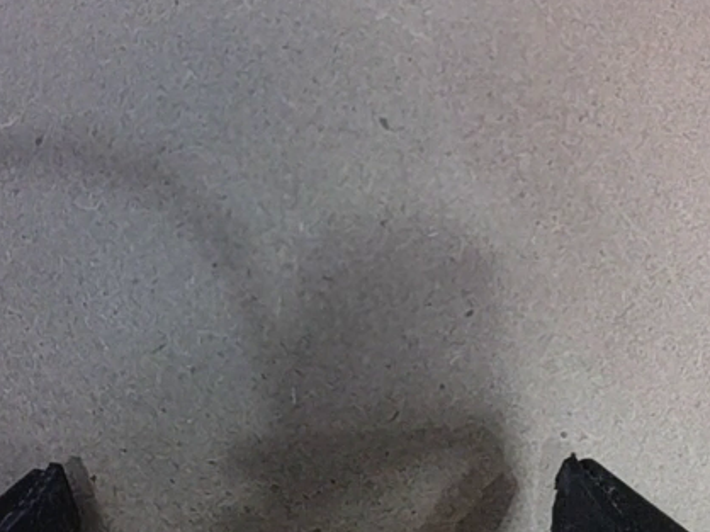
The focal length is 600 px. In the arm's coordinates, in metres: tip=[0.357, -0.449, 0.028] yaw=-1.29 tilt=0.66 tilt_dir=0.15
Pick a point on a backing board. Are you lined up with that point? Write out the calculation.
Backing board: at (303, 140)
Spot straight below the gripper: (306, 492)
Offset right in the picture ≈ 0.001 m
Offset up in the picture ≈ 0.067 m
Picture right, in the arm's axes = (cos(yaw), sin(yaw)) = (cos(-1.29), sin(-1.29)) = (0.277, -0.961)
Picture up, in the arm's axes = (-sin(yaw), cos(yaw)) = (0.961, 0.277)
Move = offset right × picture right + offset up × picture up = 0.001 × (0.277, -0.961) + 0.067 × (0.961, 0.277) = (0.065, 0.018) m
Goal = tip + move = (0.357, -0.449) + (0.065, 0.018) = (0.422, -0.431) m
Length of the move = √(0.065² + 0.018²) = 0.067 m
Lined up (within 0.02 m)? 0.067 ≥ 0.02, so no
